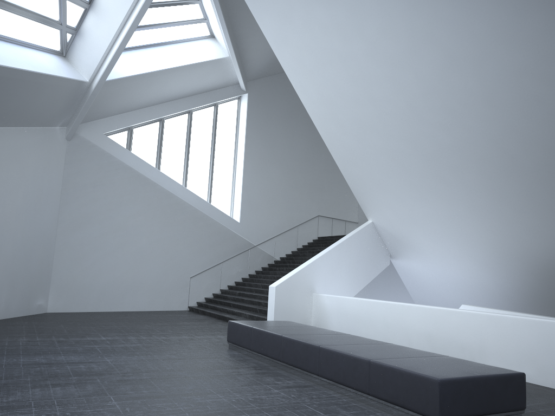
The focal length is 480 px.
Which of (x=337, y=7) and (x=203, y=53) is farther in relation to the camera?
(x=203, y=53)

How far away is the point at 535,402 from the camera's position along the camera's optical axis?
6762 mm

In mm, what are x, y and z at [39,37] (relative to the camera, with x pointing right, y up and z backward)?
(-6295, 4529, -12730)

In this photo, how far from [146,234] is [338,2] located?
1108 cm

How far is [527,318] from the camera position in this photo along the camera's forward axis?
8.35m

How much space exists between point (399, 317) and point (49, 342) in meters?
7.51

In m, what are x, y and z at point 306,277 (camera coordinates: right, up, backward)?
(0.85, -2.04, -14.09)

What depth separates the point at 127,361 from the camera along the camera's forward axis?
8087 millimetres

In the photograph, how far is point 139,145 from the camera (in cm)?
1832

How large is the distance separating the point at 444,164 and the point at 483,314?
12.9 feet

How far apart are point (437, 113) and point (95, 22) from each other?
956cm

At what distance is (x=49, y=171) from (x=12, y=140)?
2024mm

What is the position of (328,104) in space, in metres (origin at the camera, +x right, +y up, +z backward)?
(1.43, 2.92, -13.58)

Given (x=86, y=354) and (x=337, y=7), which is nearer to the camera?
(x=86, y=354)

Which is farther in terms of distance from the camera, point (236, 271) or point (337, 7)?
point (236, 271)

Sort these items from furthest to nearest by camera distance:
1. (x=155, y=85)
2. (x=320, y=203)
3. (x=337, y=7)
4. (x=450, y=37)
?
(x=320, y=203) > (x=155, y=85) > (x=337, y=7) > (x=450, y=37)

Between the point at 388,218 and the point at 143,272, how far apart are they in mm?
8950

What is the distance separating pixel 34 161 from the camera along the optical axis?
14.0 metres

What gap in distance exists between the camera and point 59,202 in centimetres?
1554

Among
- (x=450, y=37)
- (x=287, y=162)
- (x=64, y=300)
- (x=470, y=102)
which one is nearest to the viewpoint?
(x=450, y=37)

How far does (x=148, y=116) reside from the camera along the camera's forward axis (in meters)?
18.0

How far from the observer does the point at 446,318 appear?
9.87m

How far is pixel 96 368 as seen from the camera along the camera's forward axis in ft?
24.3
